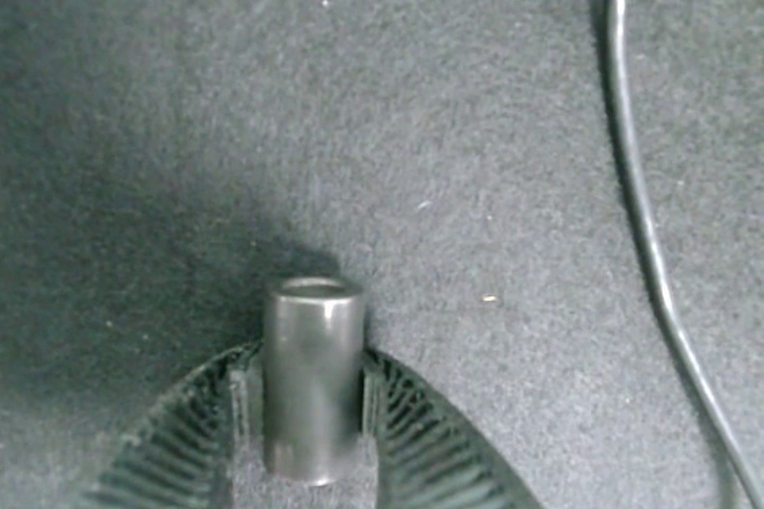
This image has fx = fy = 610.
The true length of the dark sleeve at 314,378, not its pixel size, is 39 mm.
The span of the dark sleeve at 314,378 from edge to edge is 19 mm.
